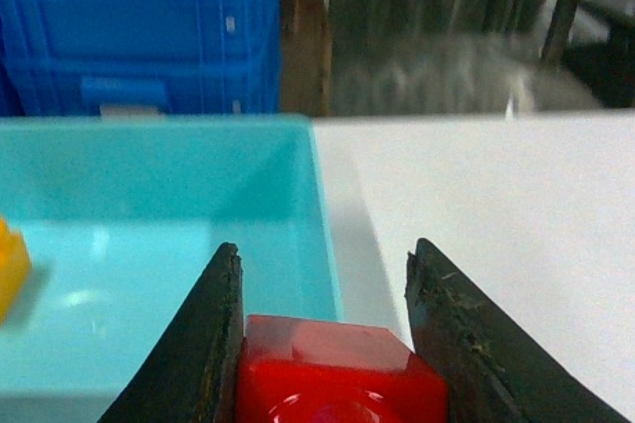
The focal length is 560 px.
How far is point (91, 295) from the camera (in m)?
0.41
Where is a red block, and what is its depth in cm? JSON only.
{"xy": [334, 397], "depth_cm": 7.3}
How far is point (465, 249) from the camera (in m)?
0.46
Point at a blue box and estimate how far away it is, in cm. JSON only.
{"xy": [121, 268], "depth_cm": 43.5}
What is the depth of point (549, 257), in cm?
45.9
